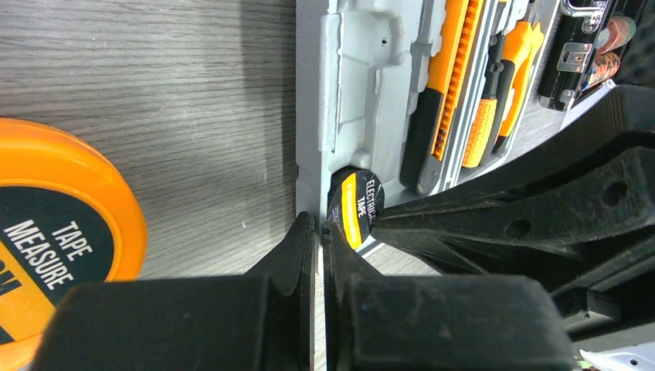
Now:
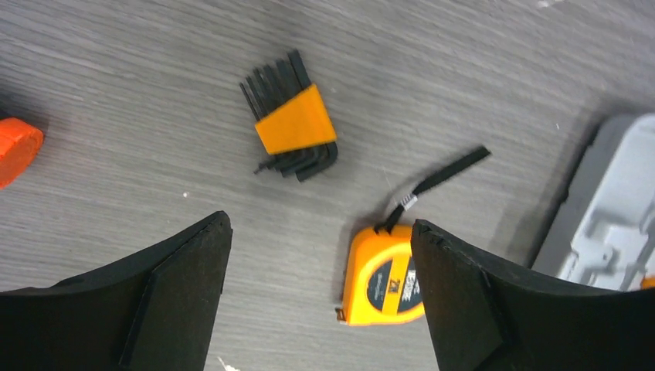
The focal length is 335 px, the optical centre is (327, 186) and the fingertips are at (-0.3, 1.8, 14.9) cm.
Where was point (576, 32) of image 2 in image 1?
out of view
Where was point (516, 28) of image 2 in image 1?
out of view
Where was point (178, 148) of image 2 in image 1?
out of view
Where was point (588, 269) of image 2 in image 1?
[372, 68]
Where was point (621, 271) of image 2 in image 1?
[408, 55]
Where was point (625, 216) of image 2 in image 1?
out of view
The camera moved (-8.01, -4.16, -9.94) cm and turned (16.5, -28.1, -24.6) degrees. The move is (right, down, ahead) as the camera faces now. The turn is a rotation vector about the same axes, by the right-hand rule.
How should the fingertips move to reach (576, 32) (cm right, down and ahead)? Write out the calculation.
Match in image 1: out of view, so can't triangulate
Depth ≈ 18.0 cm
Right of the camera ≈ 13.6 cm
Down from the camera ≈ -8.4 cm
Offset = (right, down, depth) - fingertips = (13.6, -8.4, 18.0) - (-0.3, 1.8, 14.9) = (13.9, -10.2, 3.1) cm
Between the fingers? no
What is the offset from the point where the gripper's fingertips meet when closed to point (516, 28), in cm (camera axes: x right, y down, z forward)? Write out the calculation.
Match in image 1: out of view, so can't triangulate
Depth ≈ 17.4 cm
Right of the camera = (x - centre x) * depth / focal length = (516 - 327) * 17.4 / 335 = 9.8 cm
Down from the camera = (y - centre y) * depth / focal length = (28 - 186) * 17.4 / 335 = -8.2 cm
Offset = (right, down, depth) - fingertips = (9.8, -8.2, 17.4) - (-0.3, 1.8, 14.9) = (10.1, -10.0, 2.5) cm
Between the fingers? no
